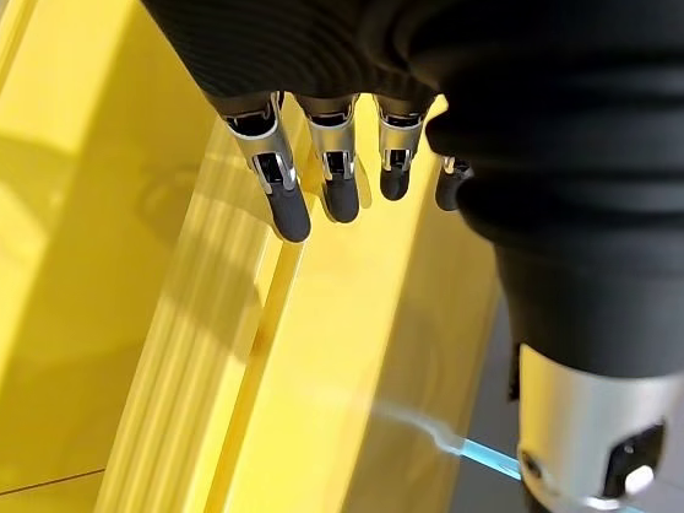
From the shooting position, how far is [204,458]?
0.154 m

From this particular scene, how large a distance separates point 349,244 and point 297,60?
12.4 cm

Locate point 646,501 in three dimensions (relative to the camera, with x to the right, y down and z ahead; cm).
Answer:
(48.5, 39.0, 56.6)

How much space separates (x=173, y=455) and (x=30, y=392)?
1.104 feet

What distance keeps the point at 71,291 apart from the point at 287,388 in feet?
1.094

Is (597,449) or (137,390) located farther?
(137,390)

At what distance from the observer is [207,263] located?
0.549 feet

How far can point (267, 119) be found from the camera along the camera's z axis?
112 mm

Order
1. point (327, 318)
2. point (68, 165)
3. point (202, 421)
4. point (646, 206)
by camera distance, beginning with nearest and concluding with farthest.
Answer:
point (646, 206)
point (202, 421)
point (327, 318)
point (68, 165)

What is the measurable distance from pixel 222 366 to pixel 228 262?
0.140ft

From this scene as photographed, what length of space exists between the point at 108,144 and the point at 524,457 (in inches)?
17.93

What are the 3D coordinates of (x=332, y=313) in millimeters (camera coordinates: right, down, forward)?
(-5, 30, 200)

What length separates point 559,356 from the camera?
0.061 metres

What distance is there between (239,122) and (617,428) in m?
0.112

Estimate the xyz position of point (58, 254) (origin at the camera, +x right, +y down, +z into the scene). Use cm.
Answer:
(-27.5, -0.1, 38.9)

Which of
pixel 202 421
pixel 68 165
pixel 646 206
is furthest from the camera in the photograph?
pixel 68 165

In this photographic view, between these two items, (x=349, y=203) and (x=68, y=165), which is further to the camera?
(x=68, y=165)

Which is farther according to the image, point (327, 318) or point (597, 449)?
point (327, 318)

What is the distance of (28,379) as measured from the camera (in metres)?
0.388

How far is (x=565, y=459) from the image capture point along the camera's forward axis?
0.224 ft

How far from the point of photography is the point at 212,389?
15.5 centimetres

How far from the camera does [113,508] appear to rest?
172mm

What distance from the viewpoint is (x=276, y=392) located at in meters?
0.171
